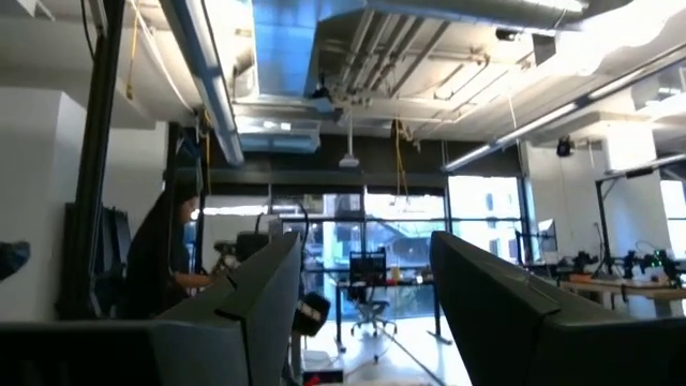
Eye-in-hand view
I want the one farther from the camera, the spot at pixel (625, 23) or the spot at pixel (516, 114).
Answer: the spot at pixel (516, 114)
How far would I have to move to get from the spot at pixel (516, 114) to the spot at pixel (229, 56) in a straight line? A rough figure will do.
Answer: 11 ft
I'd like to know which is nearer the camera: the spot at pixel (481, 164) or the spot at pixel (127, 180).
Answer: the spot at pixel (127, 180)
